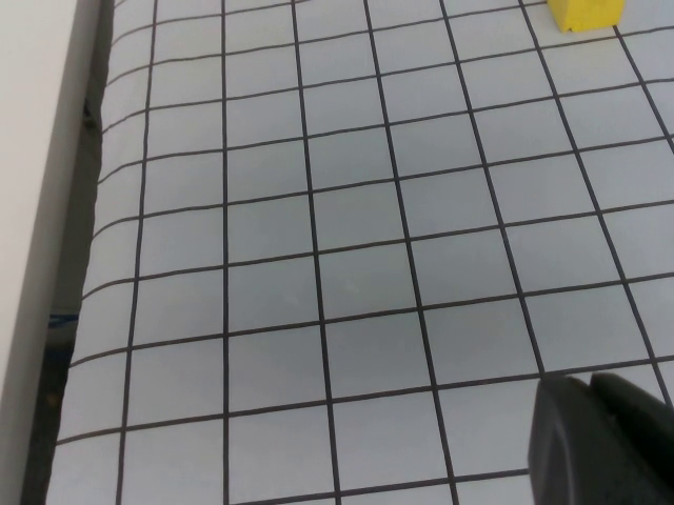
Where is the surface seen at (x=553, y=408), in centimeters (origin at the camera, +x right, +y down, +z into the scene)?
(3.4, 2.4, 10.2)

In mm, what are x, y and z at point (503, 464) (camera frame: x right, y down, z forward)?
(73, 91, 287)

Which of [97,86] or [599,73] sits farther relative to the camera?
[97,86]

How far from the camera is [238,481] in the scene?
0.296 metres

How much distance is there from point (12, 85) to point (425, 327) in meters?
0.391

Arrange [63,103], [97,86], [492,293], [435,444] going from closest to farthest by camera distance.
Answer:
[435,444] < [492,293] < [63,103] < [97,86]

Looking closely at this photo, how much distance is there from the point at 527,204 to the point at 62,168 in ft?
1.092

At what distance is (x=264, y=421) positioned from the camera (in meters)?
0.309

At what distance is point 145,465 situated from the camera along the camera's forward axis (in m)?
0.305

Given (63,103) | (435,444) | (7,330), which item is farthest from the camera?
(63,103)

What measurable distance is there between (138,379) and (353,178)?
6.49 inches

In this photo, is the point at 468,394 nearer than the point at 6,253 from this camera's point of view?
Yes

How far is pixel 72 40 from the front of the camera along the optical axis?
0.532 m

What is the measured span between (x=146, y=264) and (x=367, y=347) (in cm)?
13.8

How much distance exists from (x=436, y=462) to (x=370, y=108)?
0.225m

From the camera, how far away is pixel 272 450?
0.302m

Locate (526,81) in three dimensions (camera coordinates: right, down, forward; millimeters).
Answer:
(118, -112, 406)

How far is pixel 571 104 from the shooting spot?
0.392m

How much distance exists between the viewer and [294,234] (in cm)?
36.6

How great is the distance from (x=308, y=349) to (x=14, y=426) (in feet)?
0.590

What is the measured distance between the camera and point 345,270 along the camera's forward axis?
13.73 inches

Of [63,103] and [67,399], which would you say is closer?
[67,399]

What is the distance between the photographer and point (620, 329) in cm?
31.2
